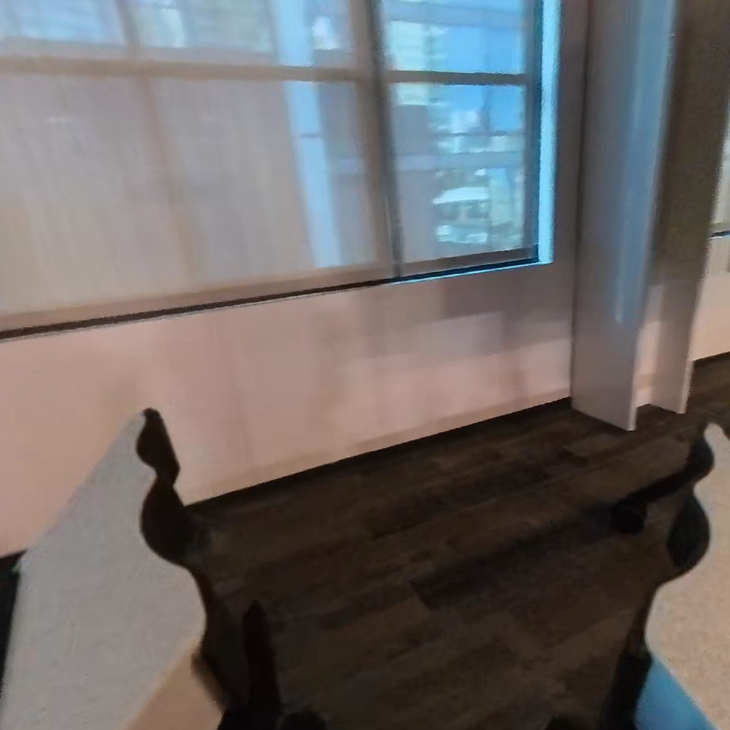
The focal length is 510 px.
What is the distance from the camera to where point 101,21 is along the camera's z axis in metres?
1.744

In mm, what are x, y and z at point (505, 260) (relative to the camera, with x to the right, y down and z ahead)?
(662, -455, 2364)

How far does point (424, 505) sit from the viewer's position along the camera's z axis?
1.858 m

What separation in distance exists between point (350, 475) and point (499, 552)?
0.815 meters

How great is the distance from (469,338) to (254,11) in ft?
4.368

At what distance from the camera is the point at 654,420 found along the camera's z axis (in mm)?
2342

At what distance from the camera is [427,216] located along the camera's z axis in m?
2.192

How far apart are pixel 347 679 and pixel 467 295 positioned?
1.611m

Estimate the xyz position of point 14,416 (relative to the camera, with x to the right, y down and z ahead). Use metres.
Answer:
(-1.079, 0.189, 1.742)

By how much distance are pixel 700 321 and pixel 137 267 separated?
9.394ft

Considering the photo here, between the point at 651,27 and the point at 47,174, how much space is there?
6.758 ft

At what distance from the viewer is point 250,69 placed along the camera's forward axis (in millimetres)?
1891

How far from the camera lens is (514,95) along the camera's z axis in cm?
224.4

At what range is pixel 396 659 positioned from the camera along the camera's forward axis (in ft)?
3.877

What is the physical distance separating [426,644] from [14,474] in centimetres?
144.3

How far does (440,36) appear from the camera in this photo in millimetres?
2091

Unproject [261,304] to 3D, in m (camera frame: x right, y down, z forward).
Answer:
(-0.350, -0.190, 1.947)

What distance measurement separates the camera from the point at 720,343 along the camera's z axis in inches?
115.76
